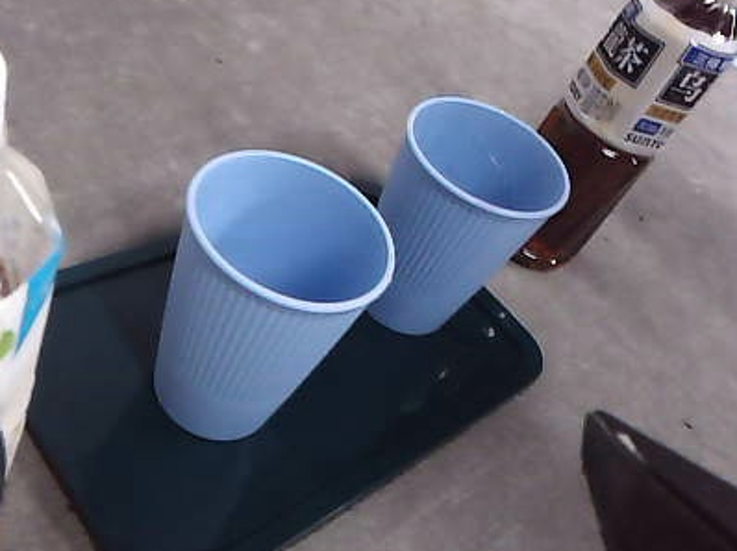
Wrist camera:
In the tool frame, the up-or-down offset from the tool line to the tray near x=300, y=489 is 16 cm down.
